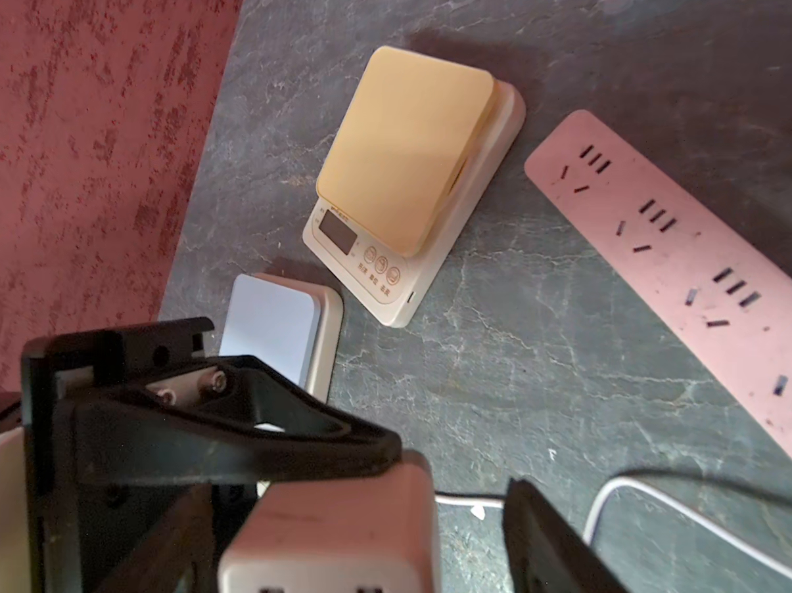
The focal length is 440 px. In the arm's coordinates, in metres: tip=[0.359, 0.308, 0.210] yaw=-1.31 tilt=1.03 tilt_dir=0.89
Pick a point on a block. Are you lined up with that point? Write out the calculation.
Block: pixel (329, 555)
Where the gripper would land if lowered straight down: (353, 512)
Gap right in the image ≈ 0.010 m (as if seen from straight overhead; perspective puts the point's pixel left of the landing spot)
Gap up in the image ≈ -0.003 m
Image right, in the arm's axes = (cos(yaw), sin(yaw)) = (cos(-1.31), sin(-1.31)) = (0.258, -0.966)
Image up, in the arm's axes = (-sin(yaw), cos(yaw)) = (0.966, 0.258)
Move = gap right × image right + gap up × image up = 0.010 × (0.258, -0.966) + (-0.003) × (0.966, 0.258) = (0.000, -0.010) m
Goal = tip + move = (0.359, 0.308) + (0.000, -0.010) = (0.359, 0.298) m
Length of the move = √(0.000² + (-0.010)²) = 0.010 m
Lined up (within 0.02 m)? 0.010 < 0.02, so yes
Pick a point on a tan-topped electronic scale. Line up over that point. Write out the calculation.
Tan-topped electronic scale: pixel (403, 175)
Where the gripper would land if lowered straight down: (353, 512)
Gap right in the image ≈ -0.102 m (as if seen from straight overhead; perspective puts the point's pixel right of the landing spot)
Gap up in the image ≈ 0.170 m
Image right, in the arm's axes = (cos(yaw), sin(yaw)) = (cos(-1.31), sin(-1.31)) = (0.258, -0.966)
Image up, in the arm's axes = (-sin(yaw), cos(yaw)) = (0.966, 0.258)
Move = gap right × image right + gap up × image up = -0.102 × (0.258, -0.966) + 0.170 × (0.966, 0.258) = (0.138, 0.142) m
Goal = tip + move = (0.359, 0.308) + (0.138, 0.142) = (0.497, 0.450) m
Length of the move = √(0.138² + 0.142²) = 0.198 m
Lined up before the move (within 0.02 m)? 0.198 ≥ 0.02, so no
